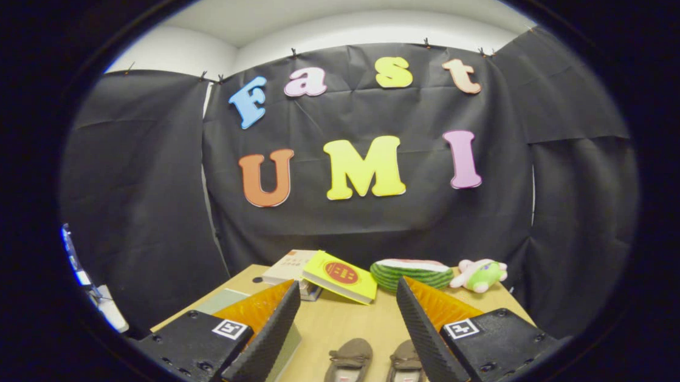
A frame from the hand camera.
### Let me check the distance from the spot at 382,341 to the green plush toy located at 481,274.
roughly 40.5 cm

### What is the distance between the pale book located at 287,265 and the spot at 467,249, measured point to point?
approx 85.7 cm

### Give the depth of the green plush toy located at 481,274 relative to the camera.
Roughly 48.1 cm.

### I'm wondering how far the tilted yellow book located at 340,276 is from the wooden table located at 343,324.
Around 20.2 cm.

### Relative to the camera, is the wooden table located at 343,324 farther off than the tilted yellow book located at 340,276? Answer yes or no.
No

